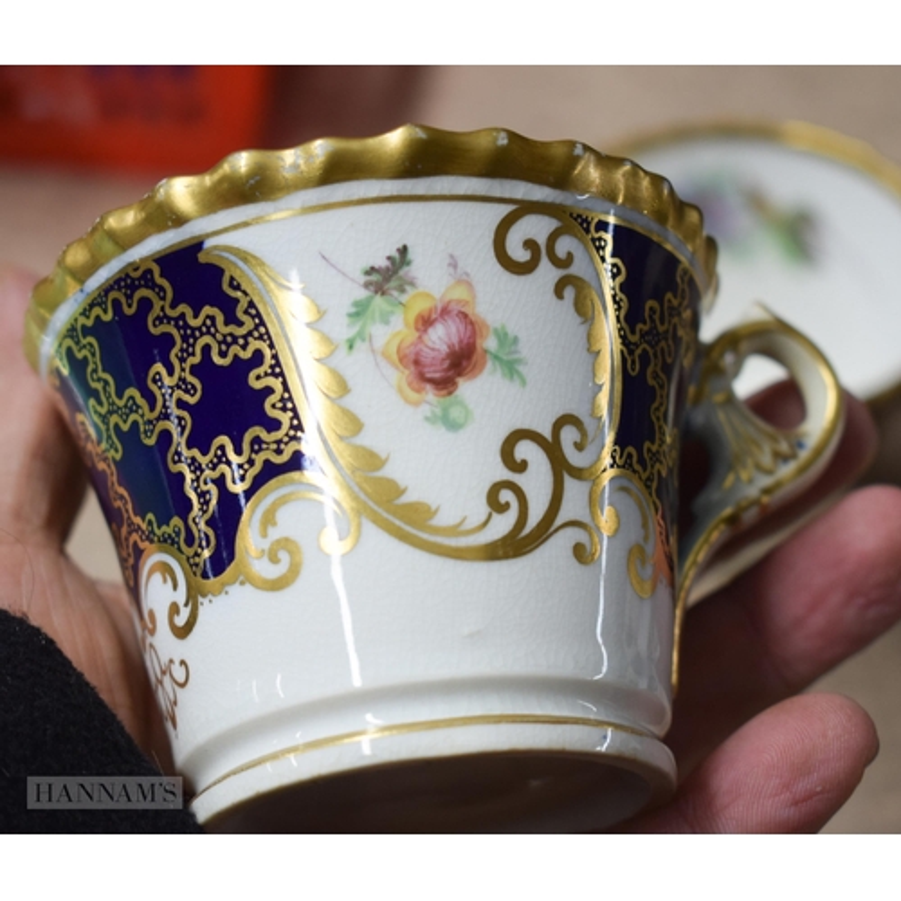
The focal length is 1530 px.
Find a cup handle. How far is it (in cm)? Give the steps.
Location: (752, 451)
Edges: (676, 646), (788, 325)
Apparent size = sqrt((788 - 676)**2 + (646 - 325)**2) = 340 px
Actual size ~ 4.2 cm
Distance from the camera = focal length * actual size / apparent size = 1530 * 4.2 / 340 = 18.9 cm
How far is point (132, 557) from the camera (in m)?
0.168
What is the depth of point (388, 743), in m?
0.148
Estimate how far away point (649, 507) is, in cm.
16.4
